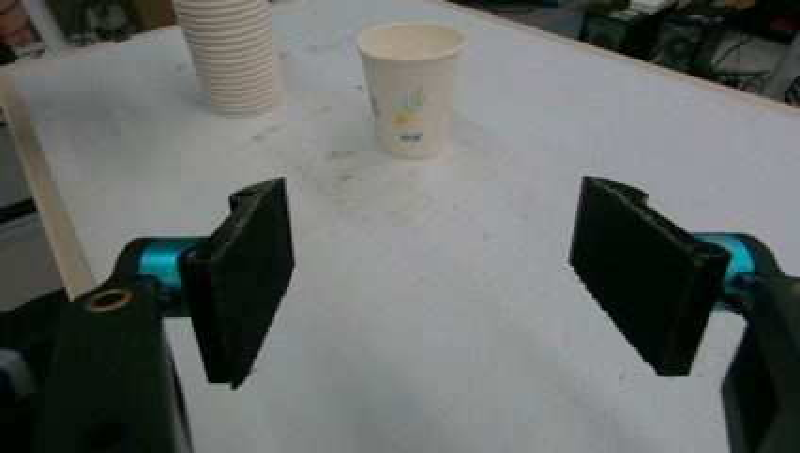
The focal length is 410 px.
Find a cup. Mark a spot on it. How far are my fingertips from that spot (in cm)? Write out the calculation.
Where the fingertips would meet: at (431, 250), depth ≈ 11.2 cm
Cup: at (429, 44), depth ≈ 30.5 cm
Forward = object depth − fingertip depth = 30.5 − 11.2 = 19.3 cm
Right of the fingertips ≈ 1.3 cm
Down from the fingertips ≈ -14.2 cm
Distance = √(forward² + right² + down²) = √(19.3² + 1.3² + (-14.2)²) = 24.0 cm
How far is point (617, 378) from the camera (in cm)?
18.7
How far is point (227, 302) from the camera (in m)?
0.076
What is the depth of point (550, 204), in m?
0.274
